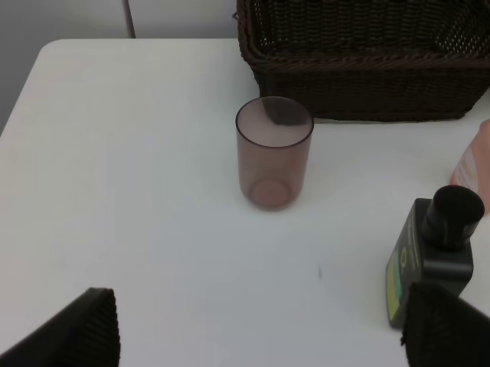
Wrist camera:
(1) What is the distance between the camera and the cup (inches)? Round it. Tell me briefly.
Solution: From the lens, the cup is about 16 in away.
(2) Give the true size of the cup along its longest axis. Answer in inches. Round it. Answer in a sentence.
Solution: The actual length of the cup is close to 4 in.
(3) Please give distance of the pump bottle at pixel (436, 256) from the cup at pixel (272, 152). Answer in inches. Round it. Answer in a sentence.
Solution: From the pump bottle to the cup it is 6 in.
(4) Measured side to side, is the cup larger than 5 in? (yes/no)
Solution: no
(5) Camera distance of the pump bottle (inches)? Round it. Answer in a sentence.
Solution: The pump bottle has a depth from the camera of 12 in.
